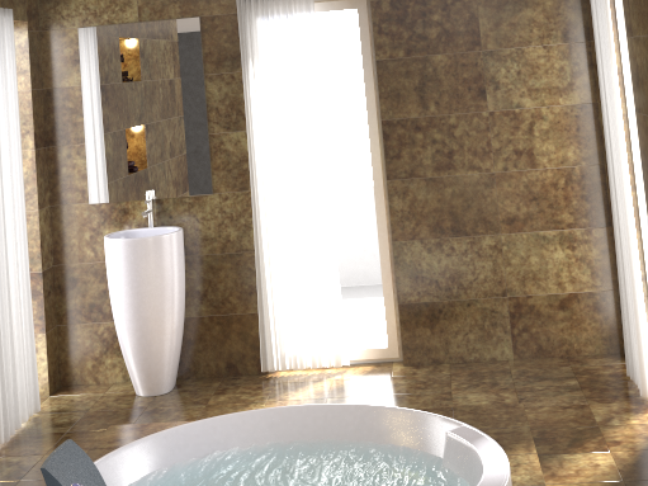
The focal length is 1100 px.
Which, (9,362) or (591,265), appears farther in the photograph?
(591,265)

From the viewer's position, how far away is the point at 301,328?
6.83m

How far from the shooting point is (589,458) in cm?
514

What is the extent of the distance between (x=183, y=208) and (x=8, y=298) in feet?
3.93

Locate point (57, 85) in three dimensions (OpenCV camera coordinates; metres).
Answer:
(-1.65, -0.95, 6.75)

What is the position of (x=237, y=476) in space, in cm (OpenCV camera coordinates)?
(-37, 95, 505)

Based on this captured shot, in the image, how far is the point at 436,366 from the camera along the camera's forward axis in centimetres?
675

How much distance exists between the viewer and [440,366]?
6.75 metres

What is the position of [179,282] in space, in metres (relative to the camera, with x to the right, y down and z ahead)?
(-0.83, 0.21, 6.56)

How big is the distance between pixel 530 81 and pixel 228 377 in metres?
2.50

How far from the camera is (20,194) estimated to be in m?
6.27

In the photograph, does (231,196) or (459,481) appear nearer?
(459,481)

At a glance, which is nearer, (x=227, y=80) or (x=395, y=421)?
(x=395, y=421)

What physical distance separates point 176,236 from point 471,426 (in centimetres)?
225

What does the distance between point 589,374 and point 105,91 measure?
321 centimetres

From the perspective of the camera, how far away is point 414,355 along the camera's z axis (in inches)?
267

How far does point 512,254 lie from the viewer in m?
6.64

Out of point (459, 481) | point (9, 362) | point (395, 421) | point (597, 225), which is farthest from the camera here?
point (597, 225)

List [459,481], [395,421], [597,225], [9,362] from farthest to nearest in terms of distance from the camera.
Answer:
[597,225]
[9,362]
[395,421]
[459,481]

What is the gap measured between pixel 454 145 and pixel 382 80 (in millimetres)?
569

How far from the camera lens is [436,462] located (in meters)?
5.02

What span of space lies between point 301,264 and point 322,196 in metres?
0.43

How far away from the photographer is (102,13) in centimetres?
665
